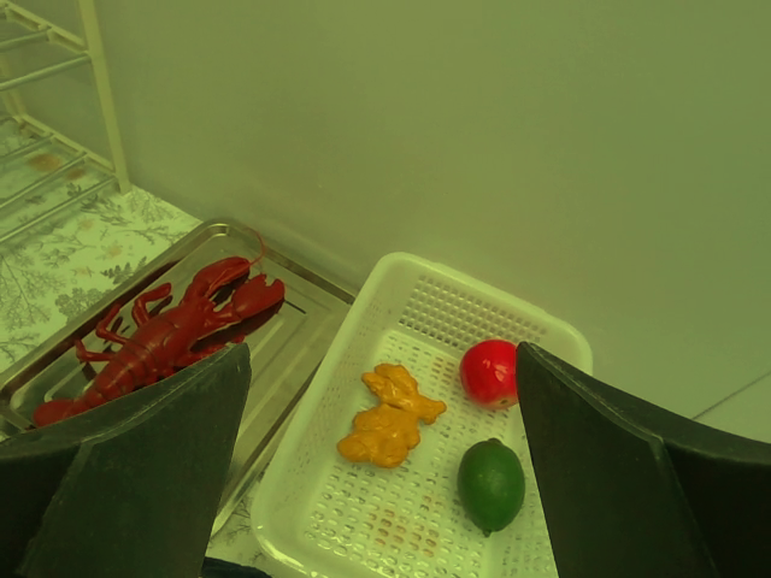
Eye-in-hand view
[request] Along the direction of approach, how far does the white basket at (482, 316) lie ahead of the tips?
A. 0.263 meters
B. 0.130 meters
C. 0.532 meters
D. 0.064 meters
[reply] A
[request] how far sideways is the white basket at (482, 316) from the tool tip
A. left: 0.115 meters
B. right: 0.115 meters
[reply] B
